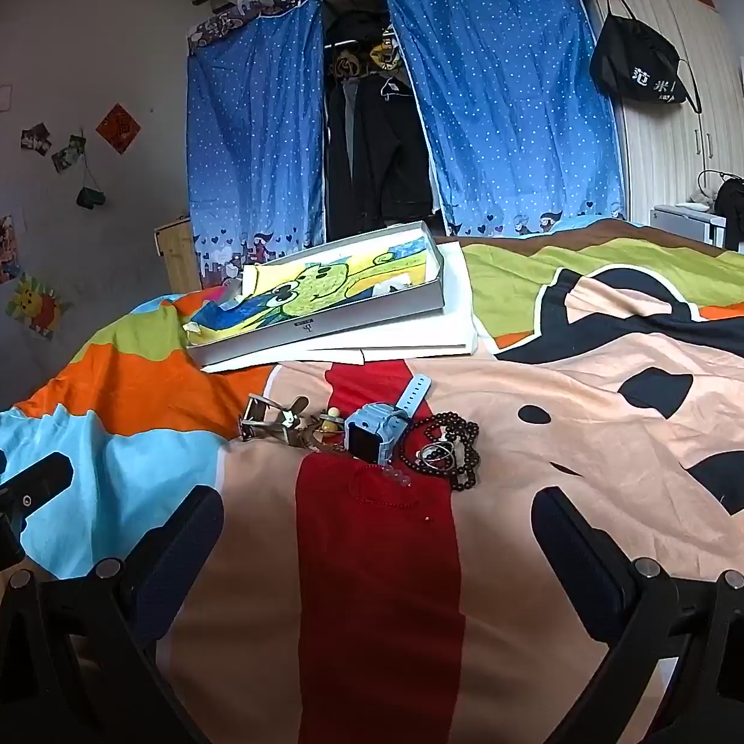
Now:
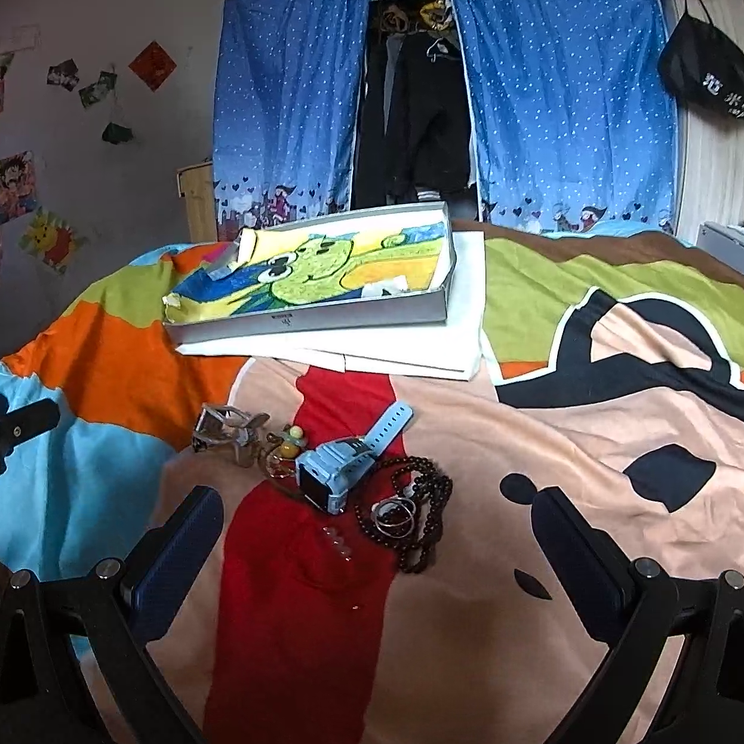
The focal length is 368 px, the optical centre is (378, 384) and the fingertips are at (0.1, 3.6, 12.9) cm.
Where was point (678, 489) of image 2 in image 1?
[665, 400]
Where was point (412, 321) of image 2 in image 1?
[415, 312]
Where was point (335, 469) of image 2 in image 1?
[382, 419]
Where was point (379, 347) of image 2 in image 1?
[390, 338]
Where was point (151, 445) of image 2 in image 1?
[202, 438]
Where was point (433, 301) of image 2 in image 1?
[432, 292]
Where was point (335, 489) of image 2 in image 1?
[384, 436]
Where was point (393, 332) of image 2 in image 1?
[400, 325]
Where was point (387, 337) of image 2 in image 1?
[395, 330]
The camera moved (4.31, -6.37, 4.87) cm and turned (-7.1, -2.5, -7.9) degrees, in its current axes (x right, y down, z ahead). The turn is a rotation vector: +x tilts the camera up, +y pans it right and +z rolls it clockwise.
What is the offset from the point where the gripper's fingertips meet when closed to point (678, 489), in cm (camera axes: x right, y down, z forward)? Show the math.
Same point in image 1: (665, 400)
Lens distortion: too large to triangulate
Depth by eye ≈ 21.2 cm
Right of the camera ≈ 24.0 cm
Down from the camera ≈ 8.4 cm
From the fingertips = (right, down, depth) − fingertips = (24.0, 8.4, 21.2) − (0.1, 3.6, 12.9) = (23.9, 4.8, 8.3) cm
Between the fingers? no
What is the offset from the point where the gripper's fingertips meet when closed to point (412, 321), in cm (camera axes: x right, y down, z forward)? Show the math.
Same point in image 1: (415, 312)
Lens distortion: small
Corrected for the turn = (415, 312) rotated by (7.1, 2.5, 7.9) degrees = (446, 270)
Disparity in y = 270 − 321 = -51 px
Pixels from centre = 270 − 384 = -114 px
Depth = (focal length × move down − pixels from centre × move ahead) ÷ disparity = (368 × (-6.37) − (-114) × 4.87) ÷ (-51) = (-2344.16 − (-555.18)) ÷ (-51) = -1788.98 ÷ (-51) = 35.1 cm
Right of the camera = (x − centre x) × depth ÷ focal length = (412 − 378) × 35.1 ÷ 368 = 3.2 cm
Down from the camera = (y − centre y) × depth ÷ focal length = (321 − 384) × 35.1 ÷ 368 = -6.0 cm
From the fingertips = (right, down, depth) − fingertips = (3.2, -6.0, 35.1) − (0.1, 3.6, 12.9) = (3.1, -9.6, 22.2) cm
Between the fingers? no
